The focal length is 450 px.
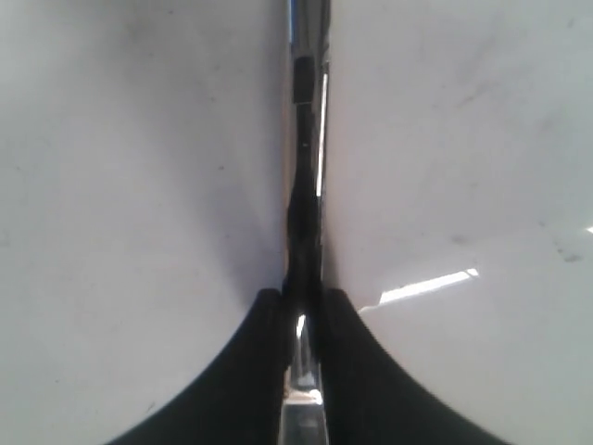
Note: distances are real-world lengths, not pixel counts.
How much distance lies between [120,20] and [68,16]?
0.039 ft

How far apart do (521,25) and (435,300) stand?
2.77 inches

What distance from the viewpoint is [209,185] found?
118 millimetres

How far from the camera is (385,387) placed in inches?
2.91

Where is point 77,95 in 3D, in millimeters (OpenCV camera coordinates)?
(-53, -26, 113)

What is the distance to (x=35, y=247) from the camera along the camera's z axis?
126mm

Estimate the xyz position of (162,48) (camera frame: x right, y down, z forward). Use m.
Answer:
(-0.031, -0.036, 0.109)

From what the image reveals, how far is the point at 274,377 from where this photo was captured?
0.090m

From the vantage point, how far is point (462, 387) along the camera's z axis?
0.133 m

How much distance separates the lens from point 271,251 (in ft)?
0.395

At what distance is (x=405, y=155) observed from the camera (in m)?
0.112

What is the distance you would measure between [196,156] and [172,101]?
1.4cm

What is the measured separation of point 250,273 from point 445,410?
0.067m

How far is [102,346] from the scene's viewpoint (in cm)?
13.5

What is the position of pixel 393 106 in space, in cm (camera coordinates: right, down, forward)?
(2.3, -2.3, 10.8)

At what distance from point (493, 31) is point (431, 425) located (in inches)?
3.25

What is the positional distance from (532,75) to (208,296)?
0.098 m

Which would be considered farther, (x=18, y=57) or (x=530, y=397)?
(x=530, y=397)

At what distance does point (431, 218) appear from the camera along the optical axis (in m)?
0.117
